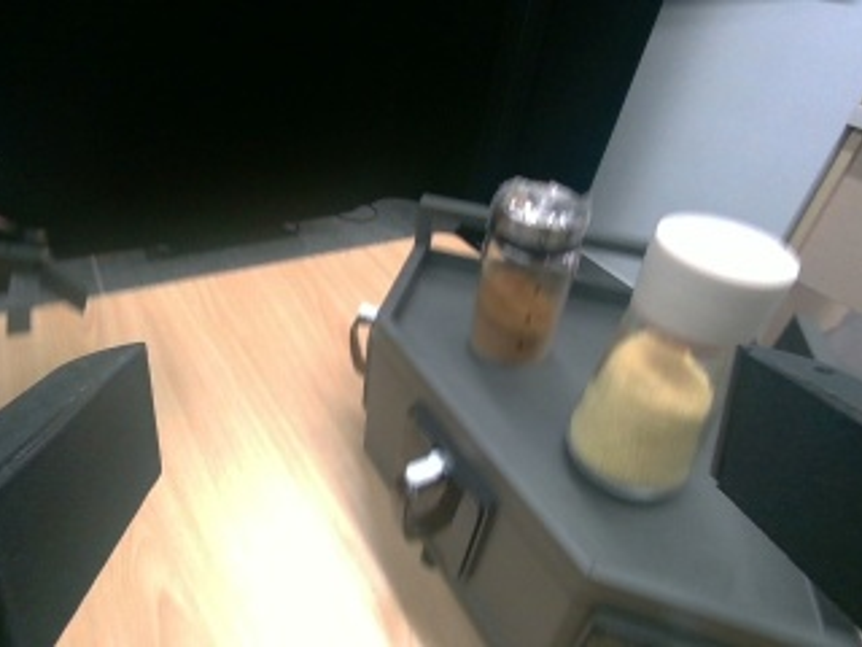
> How long is the silver-lidded jar seen at [523, 268] in reality? Use millimeters. No need to be exact.
Approximately 135 millimetres
> gripper aperture needed for the silver-lidded jar seen at [523, 268]? Use millimeters. No need to be exact.
Approximately 65 millimetres
> Hey, which is nearer the camera, the silver-lidded jar seen at [523, 268] or the white-lidded jar seen at [674, 359]?
The white-lidded jar
